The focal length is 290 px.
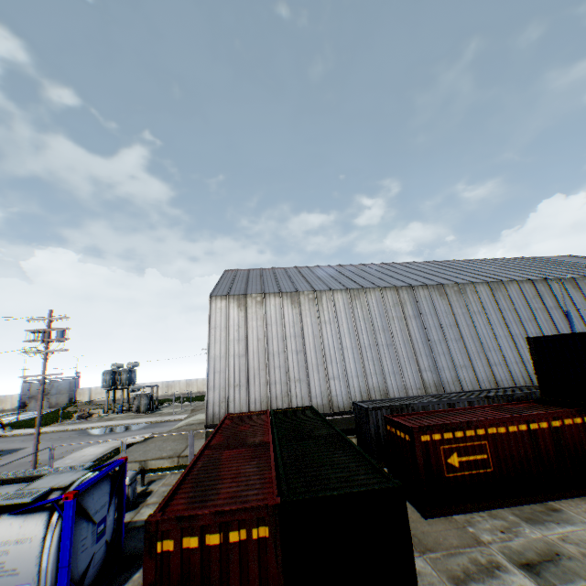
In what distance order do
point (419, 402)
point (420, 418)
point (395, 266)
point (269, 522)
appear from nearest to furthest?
point (269, 522) → point (420, 418) → point (419, 402) → point (395, 266)

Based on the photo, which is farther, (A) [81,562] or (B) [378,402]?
(B) [378,402]

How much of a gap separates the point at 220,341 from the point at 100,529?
47.2 ft

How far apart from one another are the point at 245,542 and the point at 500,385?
23.8m

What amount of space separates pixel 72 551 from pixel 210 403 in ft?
43.2

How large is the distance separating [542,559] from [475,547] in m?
1.57

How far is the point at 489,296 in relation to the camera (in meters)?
25.9

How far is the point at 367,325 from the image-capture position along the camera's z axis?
23797mm

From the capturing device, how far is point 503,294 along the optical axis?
85.7 ft

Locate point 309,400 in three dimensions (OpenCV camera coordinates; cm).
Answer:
(120, 762, 2075)

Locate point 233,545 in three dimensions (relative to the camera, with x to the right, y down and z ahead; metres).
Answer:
(-1.14, 4.86, 5.65)

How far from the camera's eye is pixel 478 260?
1532 inches

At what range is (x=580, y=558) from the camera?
25.9ft

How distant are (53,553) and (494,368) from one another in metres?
26.8

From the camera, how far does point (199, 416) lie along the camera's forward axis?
109ft

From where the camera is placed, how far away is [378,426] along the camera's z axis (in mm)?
15719

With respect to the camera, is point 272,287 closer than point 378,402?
No

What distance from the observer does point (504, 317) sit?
25.1 meters

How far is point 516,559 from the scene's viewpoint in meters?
8.02

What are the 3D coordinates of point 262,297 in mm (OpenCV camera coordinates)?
(-2534, 340, 24203)

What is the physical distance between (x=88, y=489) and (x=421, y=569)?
9358 millimetres

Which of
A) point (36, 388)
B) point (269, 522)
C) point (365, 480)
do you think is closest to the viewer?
point (269, 522)

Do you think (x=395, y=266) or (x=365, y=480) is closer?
(x=365, y=480)
